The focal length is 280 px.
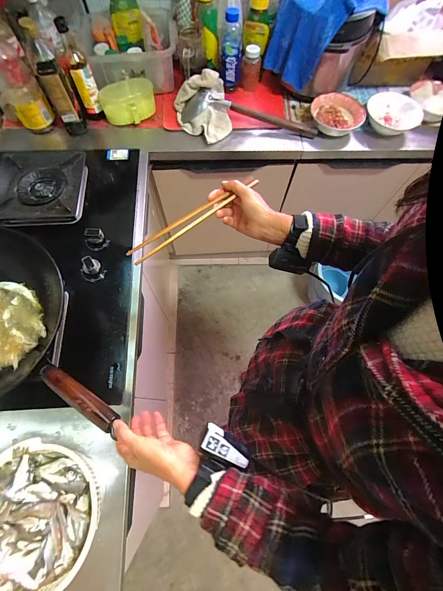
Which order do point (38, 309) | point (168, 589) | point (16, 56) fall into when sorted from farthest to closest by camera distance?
point (168, 589), point (16, 56), point (38, 309)

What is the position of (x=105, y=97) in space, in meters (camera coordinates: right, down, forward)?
(-0.339, -0.579, 0.819)

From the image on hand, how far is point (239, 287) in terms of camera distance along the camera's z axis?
1.442 metres

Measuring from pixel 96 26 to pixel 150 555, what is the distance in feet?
5.868

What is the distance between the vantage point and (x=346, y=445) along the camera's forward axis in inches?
9.69

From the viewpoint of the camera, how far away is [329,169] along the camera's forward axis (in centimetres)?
97.0

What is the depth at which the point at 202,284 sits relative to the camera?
4.699ft

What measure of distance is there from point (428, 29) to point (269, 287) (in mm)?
1009

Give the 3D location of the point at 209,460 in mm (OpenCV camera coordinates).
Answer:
(-15, 214, 363)

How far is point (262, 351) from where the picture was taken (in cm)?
61.2

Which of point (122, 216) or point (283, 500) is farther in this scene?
point (122, 216)

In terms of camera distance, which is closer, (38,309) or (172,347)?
(38,309)

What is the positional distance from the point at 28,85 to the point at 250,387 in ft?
3.220

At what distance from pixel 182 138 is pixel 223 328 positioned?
2.748ft

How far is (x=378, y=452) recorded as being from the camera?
0.197m

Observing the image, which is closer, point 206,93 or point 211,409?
point 206,93

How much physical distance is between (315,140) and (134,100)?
1.851 feet

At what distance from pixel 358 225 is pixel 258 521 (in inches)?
16.92

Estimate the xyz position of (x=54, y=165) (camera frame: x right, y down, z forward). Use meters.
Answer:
(-0.452, -0.350, 0.756)

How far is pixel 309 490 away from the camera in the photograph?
1.379 feet

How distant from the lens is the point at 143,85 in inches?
32.97

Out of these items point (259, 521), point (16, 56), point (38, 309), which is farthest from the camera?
point (16, 56)

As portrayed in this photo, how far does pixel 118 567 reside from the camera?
1.701 feet
